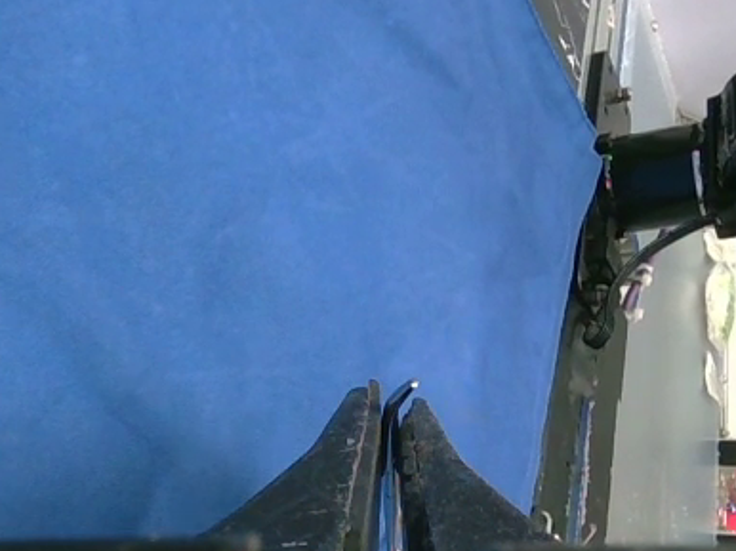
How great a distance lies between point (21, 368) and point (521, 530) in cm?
9.8

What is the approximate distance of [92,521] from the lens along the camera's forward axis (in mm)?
144

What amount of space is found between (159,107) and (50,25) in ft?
0.092

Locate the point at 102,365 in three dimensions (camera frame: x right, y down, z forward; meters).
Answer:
(-0.053, 0.018, 0.151)

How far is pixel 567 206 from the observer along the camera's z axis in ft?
1.316

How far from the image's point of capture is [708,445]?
75.1 cm

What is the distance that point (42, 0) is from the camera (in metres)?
0.151

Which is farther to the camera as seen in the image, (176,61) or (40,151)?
(176,61)

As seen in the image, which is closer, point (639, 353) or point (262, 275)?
point (262, 275)

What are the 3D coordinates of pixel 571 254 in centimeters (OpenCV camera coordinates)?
(11.0, -1.1, 40.2)

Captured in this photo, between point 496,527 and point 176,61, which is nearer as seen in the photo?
point 496,527

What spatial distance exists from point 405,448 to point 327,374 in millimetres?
100

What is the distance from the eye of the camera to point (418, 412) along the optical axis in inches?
5.15

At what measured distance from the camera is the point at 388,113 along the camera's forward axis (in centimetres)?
25.4

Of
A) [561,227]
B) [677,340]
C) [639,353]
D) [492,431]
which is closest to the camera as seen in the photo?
[492,431]

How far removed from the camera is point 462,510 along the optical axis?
87 mm

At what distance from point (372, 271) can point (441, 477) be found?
141mm

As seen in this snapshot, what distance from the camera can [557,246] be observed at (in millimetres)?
380

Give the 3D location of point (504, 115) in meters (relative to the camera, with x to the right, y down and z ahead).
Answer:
(0.061, -0.071, 0.337)

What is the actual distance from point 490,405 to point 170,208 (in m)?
0.169

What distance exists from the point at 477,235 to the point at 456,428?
79mm

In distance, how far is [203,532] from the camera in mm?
166

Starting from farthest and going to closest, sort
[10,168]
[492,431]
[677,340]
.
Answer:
[677,340], [492,431], [10,168]
